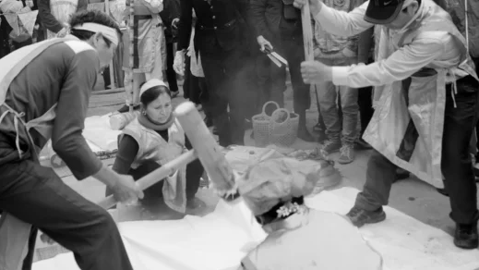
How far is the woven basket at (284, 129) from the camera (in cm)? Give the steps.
Endpoints: (283, 108), (283, 146)
Physical size ≈ 34.5 cm
Size in pixels = 146 − 108 = 38 px
Focal length ≈ 610 px
Depth = focal length × physical size ÷ size in pixels = 610 × 34.5 ÷ 38 = 553.8 cm
